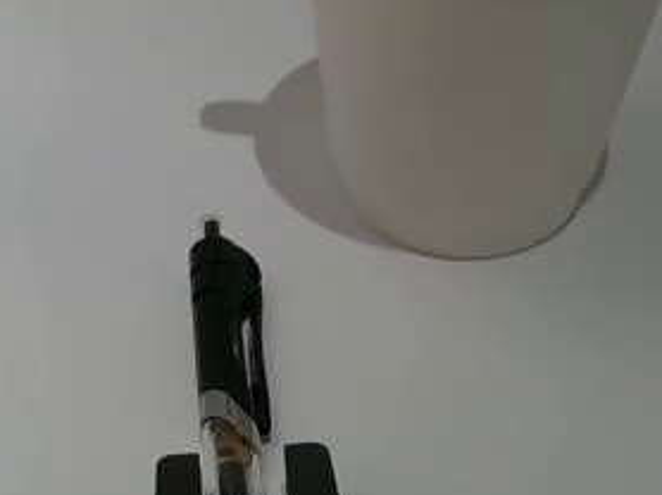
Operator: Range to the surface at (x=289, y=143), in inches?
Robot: I'd estimate 10 in.
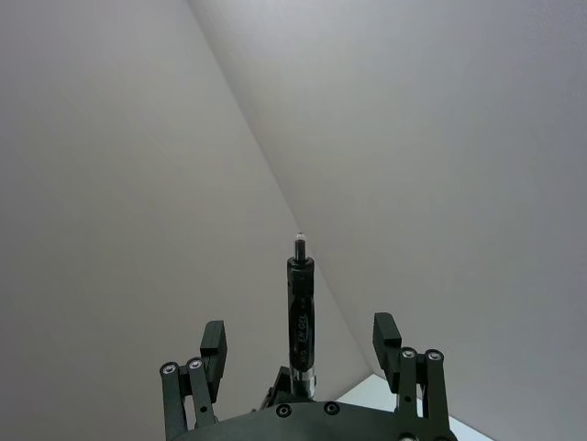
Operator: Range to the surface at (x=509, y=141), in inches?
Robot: I'd estimate 12 in.
